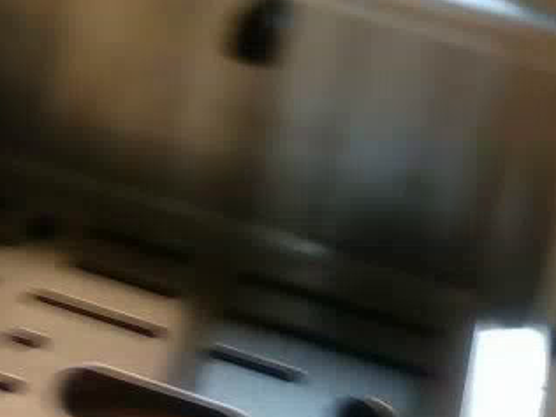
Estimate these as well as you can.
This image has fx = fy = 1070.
From this vantage point, how far off is pixel (370,199) (m)?
0.326m
Need depth of the drip tray located at (189,412) from the camera. Measure in m.
0.302m
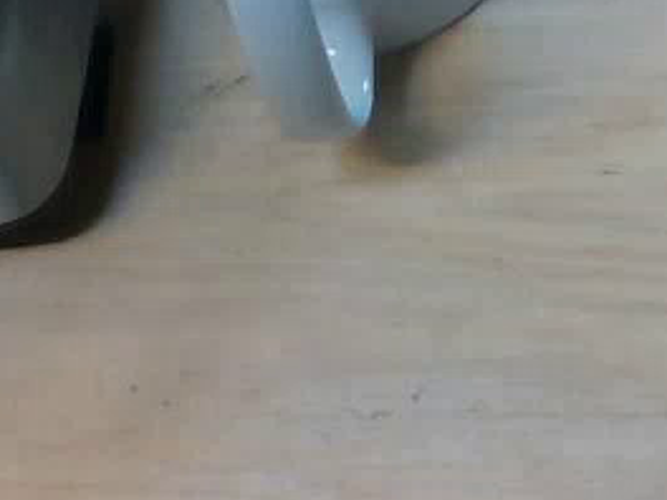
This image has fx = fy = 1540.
From this vantage point, how far off is pixel (612,74) (m)?
0.336m
Need depth of pixel (226,21) from the camera. Measure in m.
0.375m
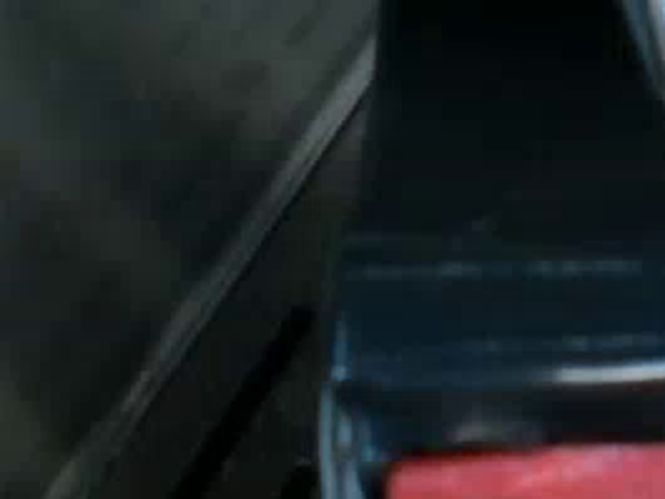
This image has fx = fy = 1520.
From this vantage point, how far off is the handle located at (520,121) (m)?
0.096m
Need depth of pixel (154,342) from the camera. Measure in m.
0.267m
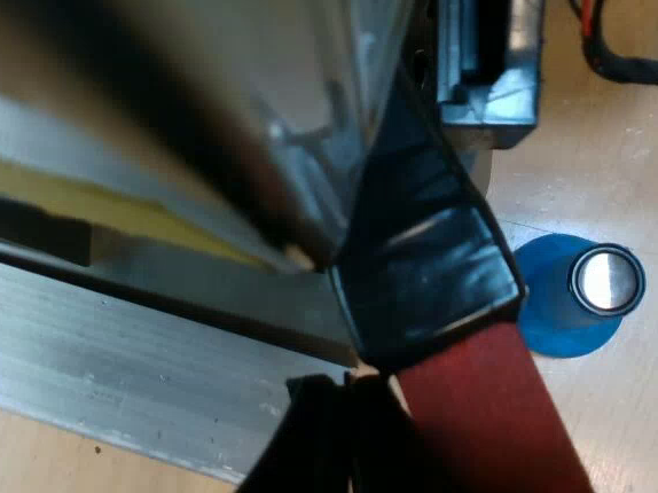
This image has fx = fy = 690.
From this vantage point, how far off is the metal ledge located at (138,370) (m)?
0.239m
Need depth of pixel (543,149) from the camera. Measure in m.
0.299m
